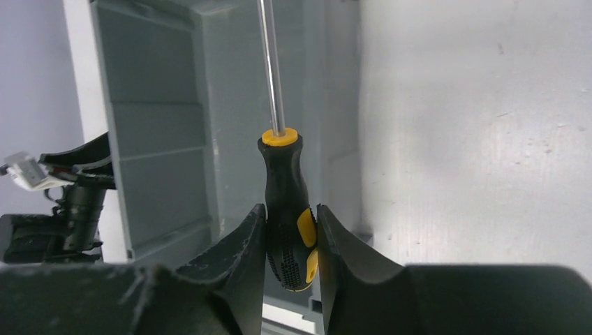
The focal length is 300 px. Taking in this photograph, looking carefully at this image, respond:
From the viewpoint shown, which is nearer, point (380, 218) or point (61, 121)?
point (380, 218)

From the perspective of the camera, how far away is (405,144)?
14.56 inches

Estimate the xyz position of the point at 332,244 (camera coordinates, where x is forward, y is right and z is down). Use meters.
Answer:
(0.090, 0.011, 0.023)

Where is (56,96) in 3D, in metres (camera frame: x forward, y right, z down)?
(0.714, -0.576, -0.174)

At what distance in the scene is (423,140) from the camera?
1.180 ft

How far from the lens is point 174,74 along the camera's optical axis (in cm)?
44.6

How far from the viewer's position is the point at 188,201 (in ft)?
1.569

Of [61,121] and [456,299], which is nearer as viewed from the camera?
[456,299]

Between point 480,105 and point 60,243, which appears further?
point 60,243

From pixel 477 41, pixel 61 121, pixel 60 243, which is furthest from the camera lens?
pixel 61 121

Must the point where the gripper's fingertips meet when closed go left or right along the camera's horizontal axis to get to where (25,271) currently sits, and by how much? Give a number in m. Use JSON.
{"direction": "left", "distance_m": 0.029}

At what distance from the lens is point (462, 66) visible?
0.328 meters

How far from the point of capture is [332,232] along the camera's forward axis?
101 millimetres

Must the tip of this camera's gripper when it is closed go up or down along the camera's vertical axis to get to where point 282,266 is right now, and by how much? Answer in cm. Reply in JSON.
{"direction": "down", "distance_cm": 2.7}

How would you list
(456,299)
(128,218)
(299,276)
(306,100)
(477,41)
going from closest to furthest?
(456,299)
(299,276)
(306,100)
(477,41)
(128,218)

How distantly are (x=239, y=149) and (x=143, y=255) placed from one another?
8.11 inches

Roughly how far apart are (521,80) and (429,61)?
0.093 metres

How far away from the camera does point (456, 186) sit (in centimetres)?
35.2

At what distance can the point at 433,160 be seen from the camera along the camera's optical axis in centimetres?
35.9

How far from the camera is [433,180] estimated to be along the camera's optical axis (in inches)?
14.27

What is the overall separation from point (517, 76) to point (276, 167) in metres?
0.315

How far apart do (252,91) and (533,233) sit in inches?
15.67

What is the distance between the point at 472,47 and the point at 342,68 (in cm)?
14.3

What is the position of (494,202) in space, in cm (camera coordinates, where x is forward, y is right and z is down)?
(33.7, 22.3, 3.8)

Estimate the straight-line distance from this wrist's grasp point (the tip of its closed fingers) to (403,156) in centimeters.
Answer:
26.3

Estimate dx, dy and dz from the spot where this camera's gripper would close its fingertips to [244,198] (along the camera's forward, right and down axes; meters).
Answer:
(0.351, -0.085, 0.031)

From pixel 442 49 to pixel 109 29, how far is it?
0.392m
